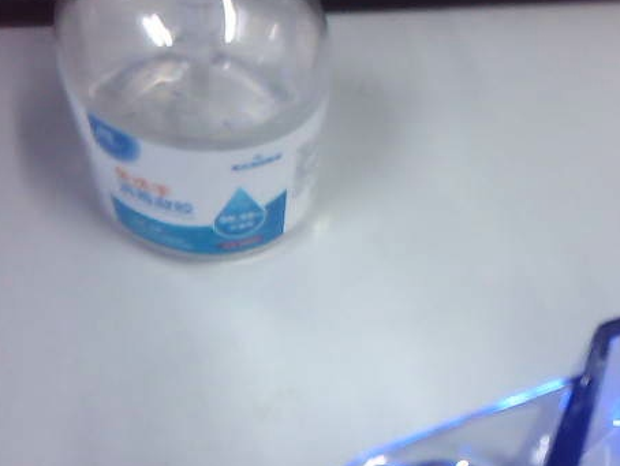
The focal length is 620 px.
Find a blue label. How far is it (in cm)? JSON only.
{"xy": [118, 144], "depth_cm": 19.2}
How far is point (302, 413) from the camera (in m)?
0.221
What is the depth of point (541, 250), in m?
0.279
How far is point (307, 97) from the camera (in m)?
0.201
